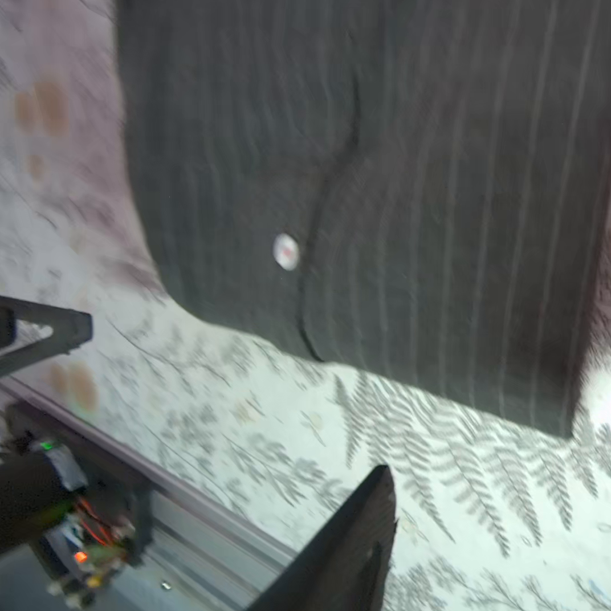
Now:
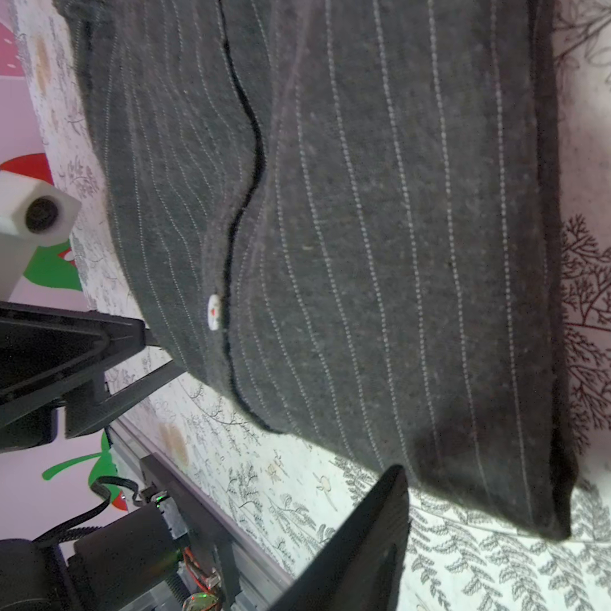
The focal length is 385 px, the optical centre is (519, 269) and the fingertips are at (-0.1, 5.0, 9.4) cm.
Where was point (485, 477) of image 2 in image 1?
[536, 391]
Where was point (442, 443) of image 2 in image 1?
[507, 368]
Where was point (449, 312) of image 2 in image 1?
[539, 278]
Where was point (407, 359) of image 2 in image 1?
[494, 307]
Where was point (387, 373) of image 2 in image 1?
[473, 315]
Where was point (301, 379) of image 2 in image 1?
[388, 314]
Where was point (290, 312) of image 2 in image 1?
[397, 262]
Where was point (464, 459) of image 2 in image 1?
[522, 379]
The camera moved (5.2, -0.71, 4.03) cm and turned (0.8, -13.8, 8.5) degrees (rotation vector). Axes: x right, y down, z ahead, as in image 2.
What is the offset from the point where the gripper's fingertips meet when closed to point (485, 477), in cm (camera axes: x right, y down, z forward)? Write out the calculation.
Same point in image 1: (536, 391)
Lens distortion: small
With the camera's turn undone = (536, 391) rotated by (-0.8, 13.8, -8.5) degrees = (651, 392)
Shift in x = 651 - 485 = 166 px
Pixels from centre = 651 - 519 = 132 px
Depth = (focal length · move right - pixels from centre · move ahead) / shift = (385 · 5.2 - 132 · 4.03) / 166 = (2002 - 531.96) / 166 = 1470.04 / 166 = 8.9 cm
Right of the camera ≈ -0.8 cm
Down from the camera ≈ 4.5 cm
Offset = (right, down, depth) - fingertips = (-0.8, 4.5, 8.9) - (-0.1, 5.0, 9.4) = (-0.7, -0.5, -0.5) cm
Between the fingers? yes
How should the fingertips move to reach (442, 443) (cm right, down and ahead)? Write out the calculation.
Same point in image 1: (507, 368)
Lens distortion: small
With the camera's turn undone = (507, 368) rotated by (-0.8, 13.8, -8.5) degrees = (617, 370)
Shift in x = 617 - 442 = 175 px
Pixels from centre = 617 - 519 = 98 px
Depth = (focal length · move right - pixels from centre · move ahead) / shift = (385 · 5.2 - 98 · 4.03) / 175 = (2002 - 394.94) / 175 = 1607.06 / 175 = 9.2 cm
Right of the camera ≈ -1.8 cm
Down from the camera ≈ 3.9 cm
Offset = (right, down, depth) - fingertips = (-1.8, 3.9, 9.2) - (-0.1, 5.0, 9.4) = (-1.7, -1.1, -0.2) cm
Between the fingers? maybe
